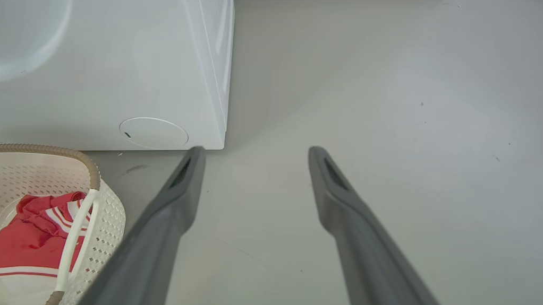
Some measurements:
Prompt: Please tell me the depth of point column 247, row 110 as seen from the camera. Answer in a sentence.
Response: I'd say 59 cm.

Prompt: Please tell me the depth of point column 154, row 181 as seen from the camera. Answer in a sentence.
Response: I'd say 50 cm.

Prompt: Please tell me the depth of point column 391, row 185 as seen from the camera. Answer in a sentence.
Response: I'd say 51 cm.

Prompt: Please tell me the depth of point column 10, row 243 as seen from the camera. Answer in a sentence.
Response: I'd say 37 cm.

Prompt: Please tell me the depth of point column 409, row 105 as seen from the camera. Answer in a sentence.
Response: I'd say 61 cm.

